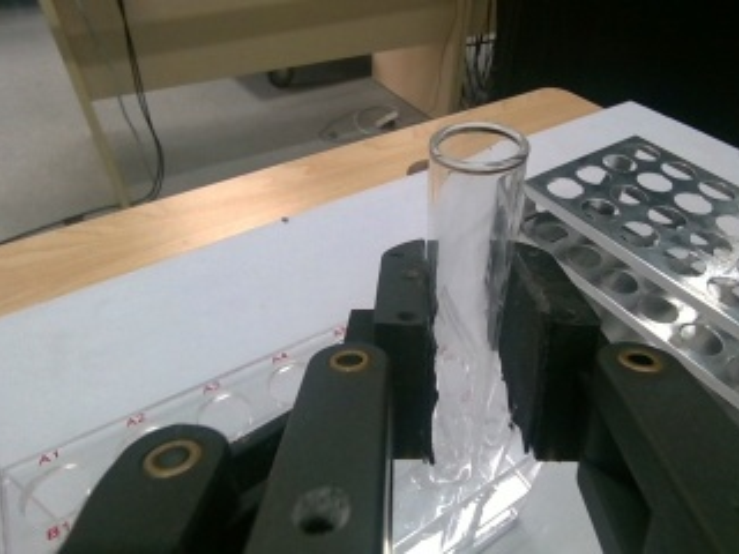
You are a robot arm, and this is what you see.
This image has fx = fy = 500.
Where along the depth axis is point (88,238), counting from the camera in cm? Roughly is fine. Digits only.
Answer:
38
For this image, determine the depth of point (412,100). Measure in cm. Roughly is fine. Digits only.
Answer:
204
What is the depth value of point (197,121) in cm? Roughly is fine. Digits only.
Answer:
199
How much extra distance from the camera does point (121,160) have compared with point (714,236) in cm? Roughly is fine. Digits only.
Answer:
150
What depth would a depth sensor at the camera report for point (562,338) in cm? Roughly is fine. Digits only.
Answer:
7
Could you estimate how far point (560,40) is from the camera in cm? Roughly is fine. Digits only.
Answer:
122
